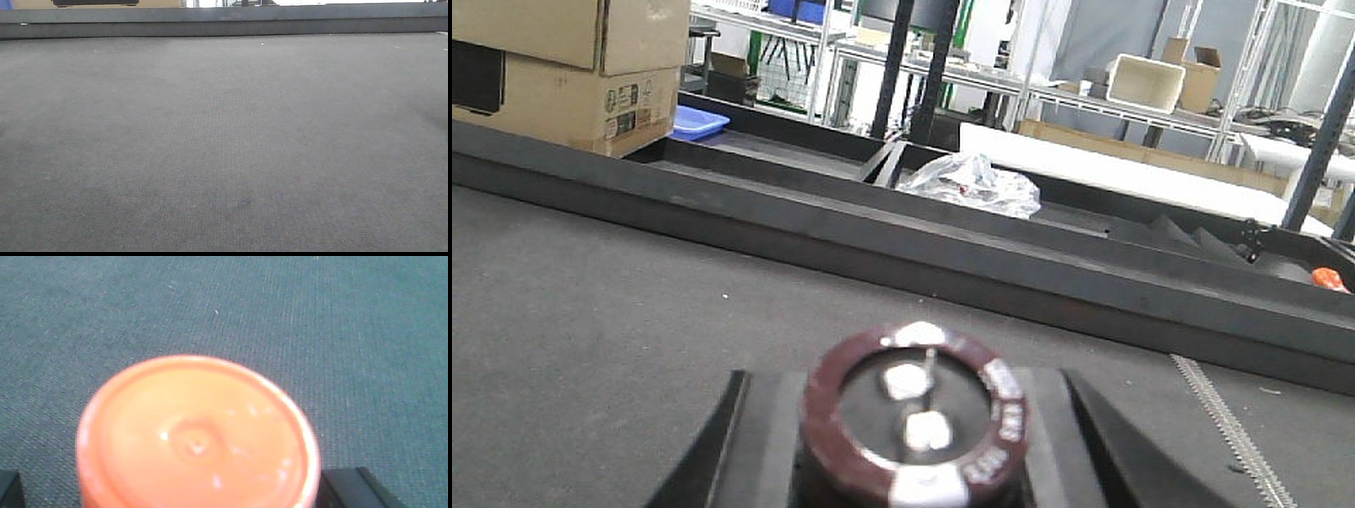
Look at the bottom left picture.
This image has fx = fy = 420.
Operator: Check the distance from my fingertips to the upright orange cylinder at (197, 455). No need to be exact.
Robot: 5 centimetres
